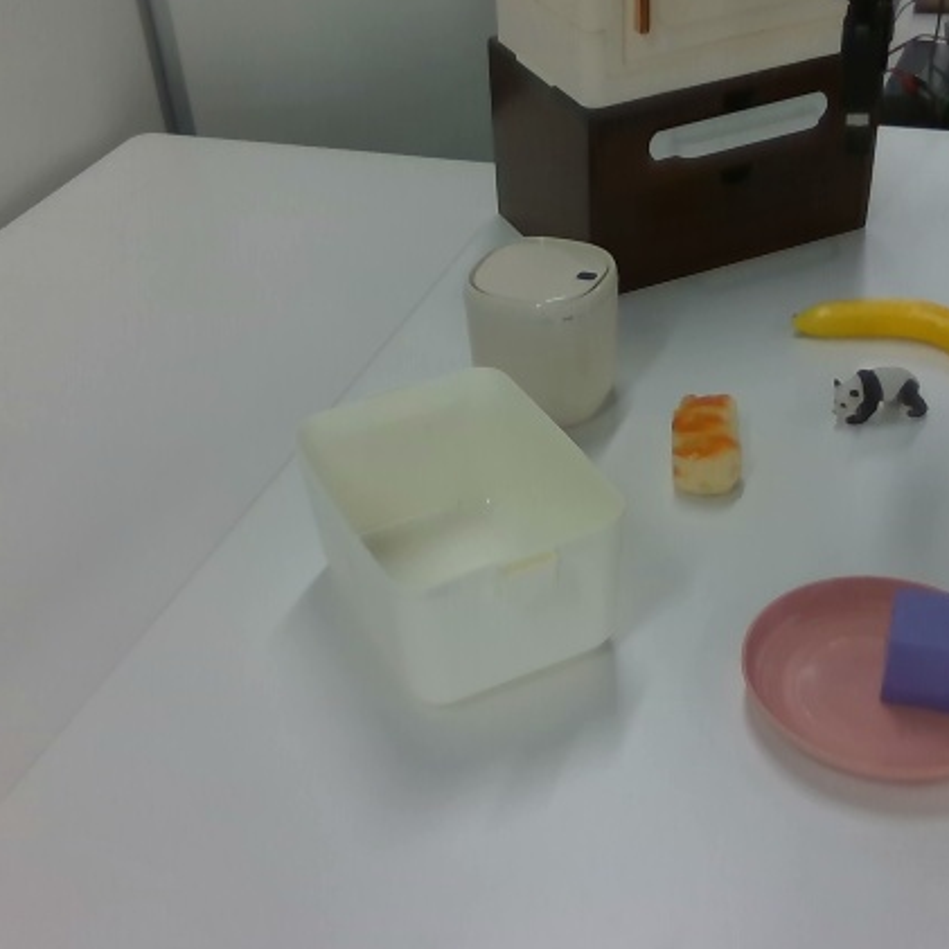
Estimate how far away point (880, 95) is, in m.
1.125
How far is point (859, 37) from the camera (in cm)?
99.1
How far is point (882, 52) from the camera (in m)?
1.027
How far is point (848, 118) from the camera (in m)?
1.049
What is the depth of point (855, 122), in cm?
104.4
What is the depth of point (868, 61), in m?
0.997
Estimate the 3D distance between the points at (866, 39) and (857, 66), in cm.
2.0
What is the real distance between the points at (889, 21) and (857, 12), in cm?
3.3
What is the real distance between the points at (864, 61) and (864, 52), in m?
0.010
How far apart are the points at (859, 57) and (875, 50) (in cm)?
1.2
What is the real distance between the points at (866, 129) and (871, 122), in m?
0.008
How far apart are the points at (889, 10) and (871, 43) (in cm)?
7.7
